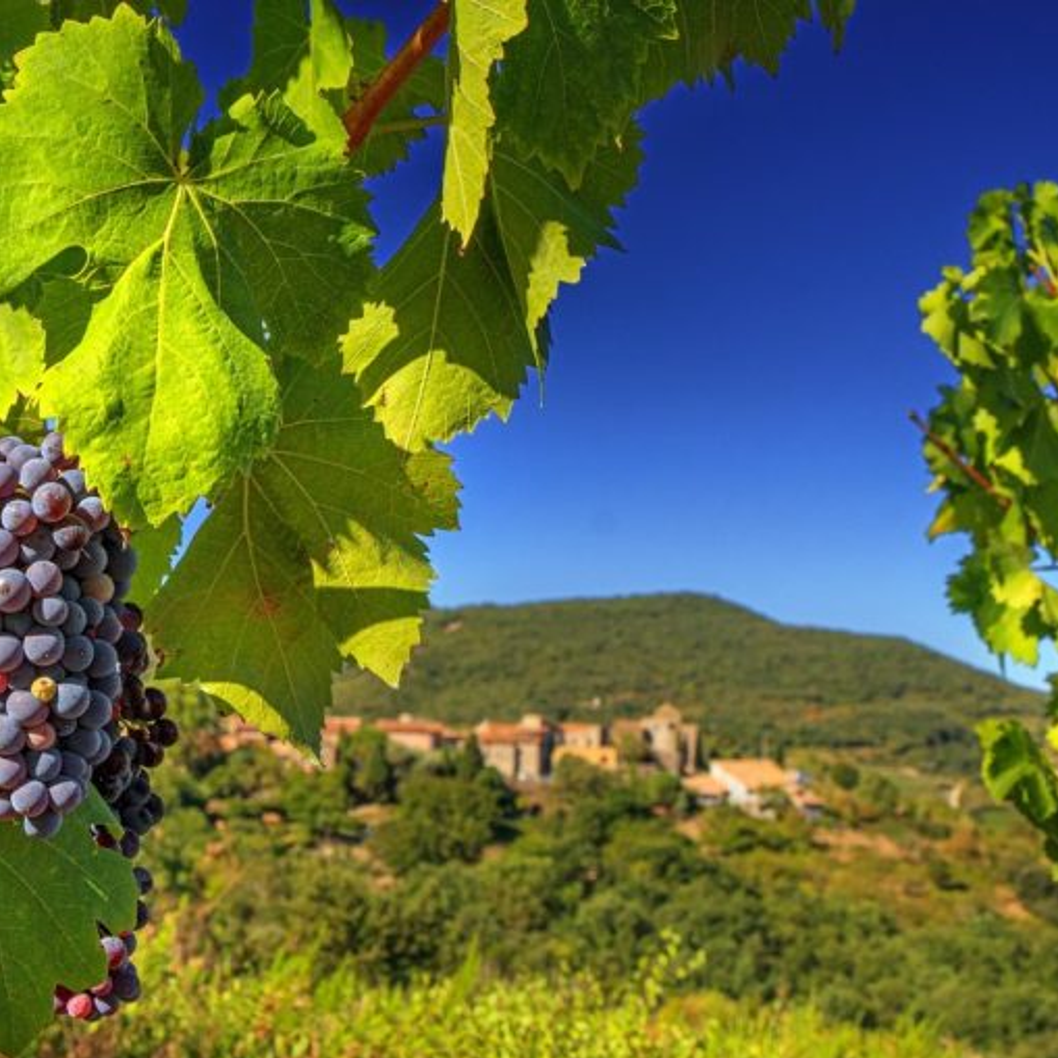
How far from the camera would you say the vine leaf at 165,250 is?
I'd say 27.5 inches.
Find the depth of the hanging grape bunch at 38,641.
I'd say 27.5 inches.
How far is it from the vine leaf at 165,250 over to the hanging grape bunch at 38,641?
Close to 6.5 inches.
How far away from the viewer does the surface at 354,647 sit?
28.0 inches from the camera.
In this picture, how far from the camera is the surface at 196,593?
Roughly 28.0 inches.
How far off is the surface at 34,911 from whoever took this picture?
The surface at 34,911 sits about 27.9 inches away.
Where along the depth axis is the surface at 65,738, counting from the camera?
Around 27.6 inches.
